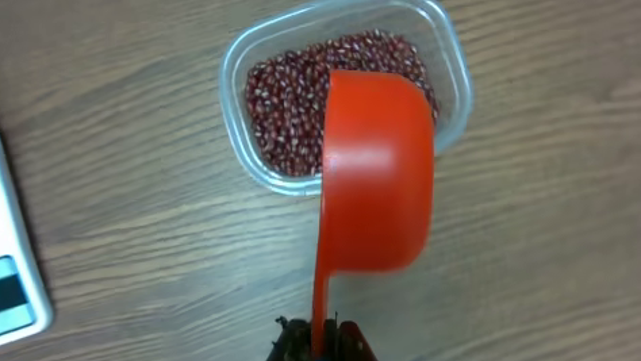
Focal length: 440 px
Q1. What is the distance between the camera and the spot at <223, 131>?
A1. ~35.5 cm.

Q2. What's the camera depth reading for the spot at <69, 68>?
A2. ~35.8 cm.

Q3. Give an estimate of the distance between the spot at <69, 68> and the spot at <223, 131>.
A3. ~13.5 cm.

